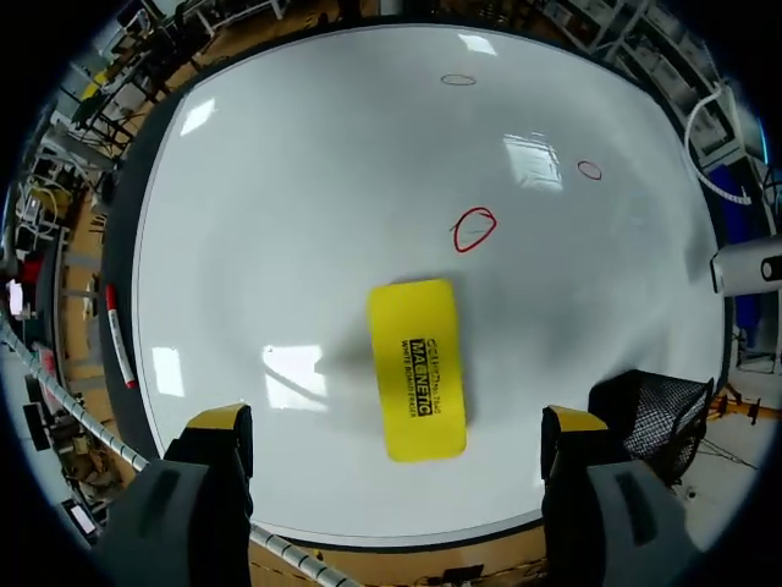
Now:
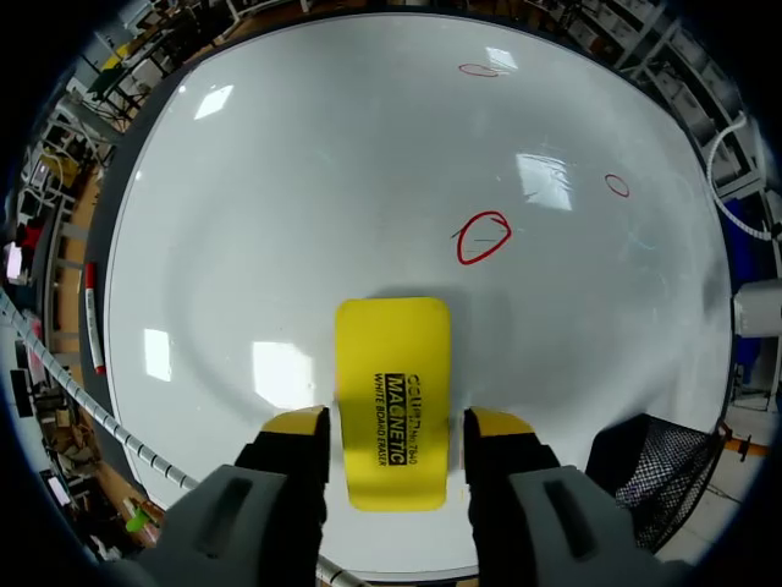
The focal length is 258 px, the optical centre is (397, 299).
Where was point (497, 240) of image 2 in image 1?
[485, 230]
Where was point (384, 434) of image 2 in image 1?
[412, 390]
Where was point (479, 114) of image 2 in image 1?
[463, 116]
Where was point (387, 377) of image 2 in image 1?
[411, 342]
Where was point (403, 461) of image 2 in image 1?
[429, 411]
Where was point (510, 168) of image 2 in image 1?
[497, 160]
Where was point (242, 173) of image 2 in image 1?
[258, 188]
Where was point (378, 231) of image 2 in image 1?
[387, 231]
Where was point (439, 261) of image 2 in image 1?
[439, 251]
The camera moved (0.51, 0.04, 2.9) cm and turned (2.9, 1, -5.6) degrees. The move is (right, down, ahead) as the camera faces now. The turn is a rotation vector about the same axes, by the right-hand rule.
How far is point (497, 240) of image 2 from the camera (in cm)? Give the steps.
Same point in image 1: (485, 230)
Lens distortion: too large to triangulate
Depth ≈ 13.6 cm
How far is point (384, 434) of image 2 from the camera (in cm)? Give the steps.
Same point in image 1: (412, 390)
Lens distortion: too large to triangulate
Depth ≈ 9.2 cm
